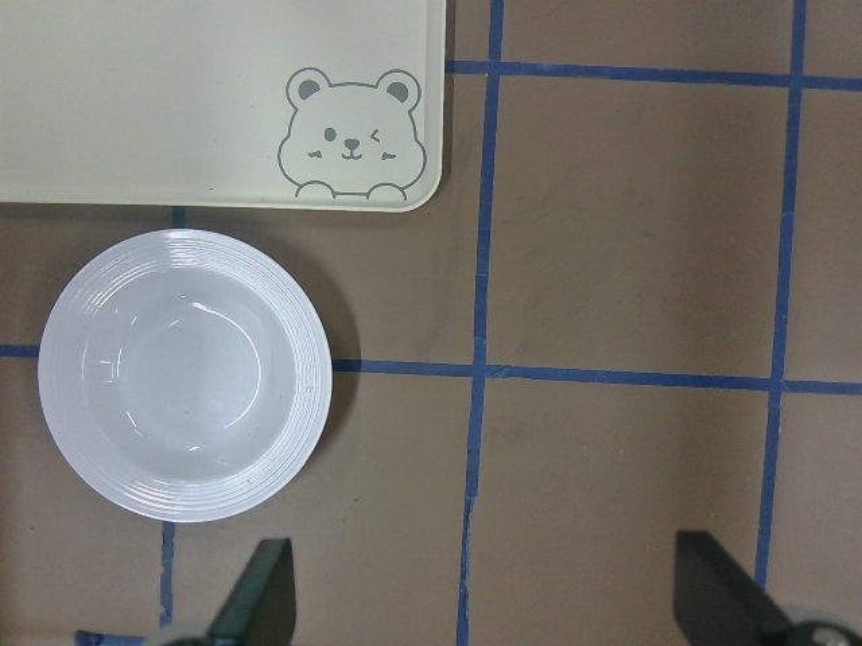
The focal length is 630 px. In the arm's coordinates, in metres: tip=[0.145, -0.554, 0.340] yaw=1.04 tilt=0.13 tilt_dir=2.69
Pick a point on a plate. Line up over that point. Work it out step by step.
Plate: at (59, 377)
Spot straight below the gripper: (455, 401)
Error right in the image ≈ -0.301 m
Error up in the image ≈ 0.027 m
Image right, in the arm's axes = (cos(yaw), sin(yaw)) = (cos(1.04), sin(1.04)) = (0.506, 0.862)
Image up, in the arm's axes = (-sin(yaw), cos(yaw)) = (-0.862, 0.506)
Move = error right × image right + error up × image up = -0.301 × (0.506, 0.862) + 0.027 × (-0.862, 0.506) = (-0.176, -0.246) m
Goal = tip + move = (0.145, -0.554) + (-0.176, -0.246) = (-0.031, -0.800) m
Length of the move = √((-0.176)² + (-0.246)²) = 0.302 m
Already lined up (within 0.02 m)? 0.302 ≥ 0.02, so no
